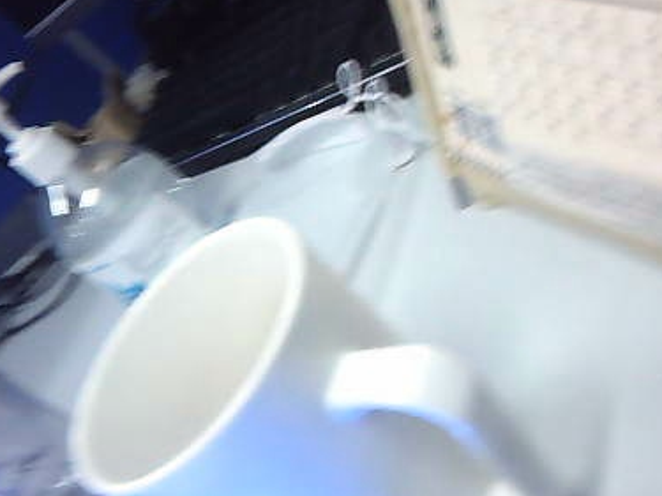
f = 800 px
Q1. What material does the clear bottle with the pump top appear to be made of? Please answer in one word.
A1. Plastic

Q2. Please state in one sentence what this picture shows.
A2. The picture shows a blurry, tilted close view of a white mug on a pale surface, with a clear pump bottle and a tan-edged object behind it.

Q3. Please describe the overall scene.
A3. A white mug with a handle dominates the foreground of a blurred, tilted view, resting on or above a pale covered surface. A transparent pump bottle stands to the left, and a light-coloured object with a tan edge appears at the upper right. The background at the upper left is dark, with areas of deep blue.

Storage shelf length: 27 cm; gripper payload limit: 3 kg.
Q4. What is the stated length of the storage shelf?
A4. The stated length of the storage shelf is 27 cm.

Q5. Point (x=142, y=94) vs the white cup seen at (x=260, y=394), which is nearer the lens?
A5. The white cup seen at (x=260, y=394).

Q6. Point (x=622, y=64) or point (x=387, y=175): which one is farther away from the camera?
A6. Point (x=387, y=175).

